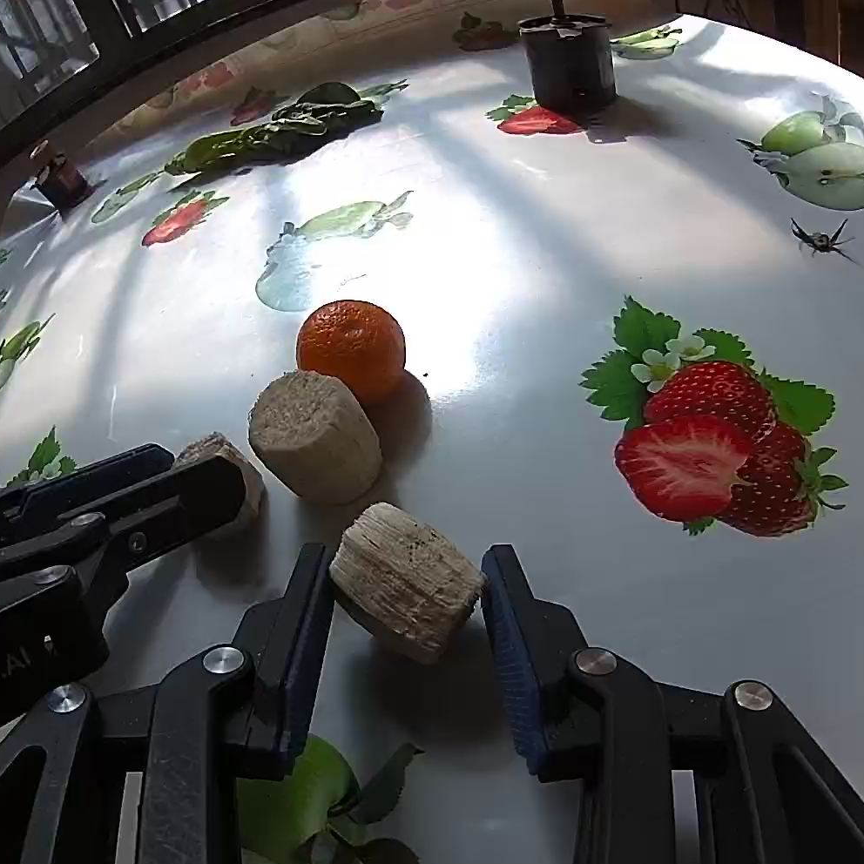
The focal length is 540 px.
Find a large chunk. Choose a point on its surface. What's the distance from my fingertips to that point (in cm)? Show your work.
Where the fingertips would meet: at (406, 566), depth ≈ 12.9 cm
Large chunk: at (315, 446), depth ≈ 13.5 cm
Ahead = object depth − fingertip depth = 13.5 − 12.9 = 0.6 cm
Right of the fingertips ≈ -2.3 cm
Down from the fingertips ≈ -3.0 cm
Distance = √(ahead² + right² + down²) = √(0.6² + (-2.3)² + (-3.0)²) = 3.8 cm
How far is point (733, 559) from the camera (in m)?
0.109
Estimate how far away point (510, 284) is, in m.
0.196
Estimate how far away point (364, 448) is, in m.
0.147
